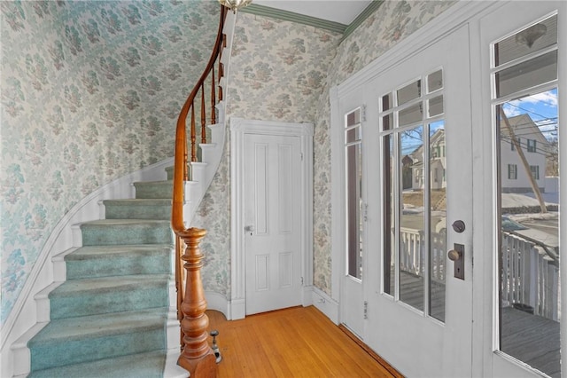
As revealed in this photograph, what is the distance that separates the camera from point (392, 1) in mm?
1786

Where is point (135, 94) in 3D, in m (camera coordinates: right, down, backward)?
(-1.75, -1.12, -3.10)

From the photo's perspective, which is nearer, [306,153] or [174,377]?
[174,377]

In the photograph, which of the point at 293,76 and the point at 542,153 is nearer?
the point at 542,153

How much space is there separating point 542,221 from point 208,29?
3200mm

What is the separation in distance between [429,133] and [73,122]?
270 cm

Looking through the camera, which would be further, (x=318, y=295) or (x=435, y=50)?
(x=318, y=295)

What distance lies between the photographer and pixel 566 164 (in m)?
0.98

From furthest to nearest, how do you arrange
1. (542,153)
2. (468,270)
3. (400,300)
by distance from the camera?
(400,300)
(468,270)
(542,153)

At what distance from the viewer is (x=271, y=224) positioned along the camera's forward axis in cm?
278

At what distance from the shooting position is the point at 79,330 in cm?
159

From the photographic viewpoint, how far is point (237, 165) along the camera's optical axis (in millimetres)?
2625

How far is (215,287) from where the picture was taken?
279 centimetres

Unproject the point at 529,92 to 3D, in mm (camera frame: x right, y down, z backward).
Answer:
(1073, -419, -1137)

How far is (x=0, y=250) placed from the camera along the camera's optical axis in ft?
4.68

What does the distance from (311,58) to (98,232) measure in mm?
2409

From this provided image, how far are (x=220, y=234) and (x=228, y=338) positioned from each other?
98 centimetres

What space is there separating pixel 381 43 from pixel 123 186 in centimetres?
291

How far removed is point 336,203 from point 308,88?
1178 mm

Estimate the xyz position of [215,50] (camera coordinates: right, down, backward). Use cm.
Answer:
(-66, -134, -252)

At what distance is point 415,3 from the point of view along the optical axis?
161 cm

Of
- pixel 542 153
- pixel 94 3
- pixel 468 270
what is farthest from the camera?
pixel 94 3

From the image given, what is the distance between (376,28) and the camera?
6.34ft
